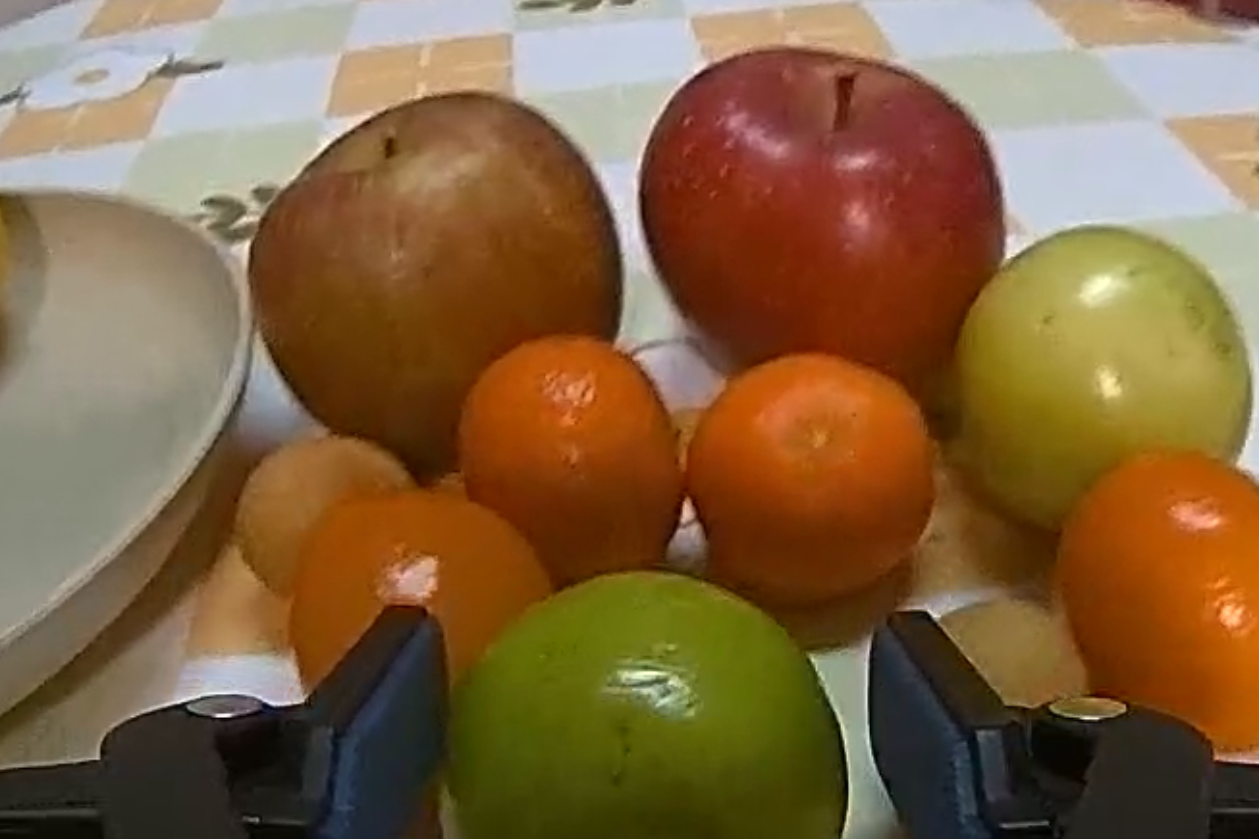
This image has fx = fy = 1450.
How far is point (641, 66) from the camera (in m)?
0.438
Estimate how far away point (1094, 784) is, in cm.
9.0
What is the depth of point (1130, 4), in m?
0.460
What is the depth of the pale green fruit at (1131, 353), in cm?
23.2
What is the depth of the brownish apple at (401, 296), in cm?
25.2
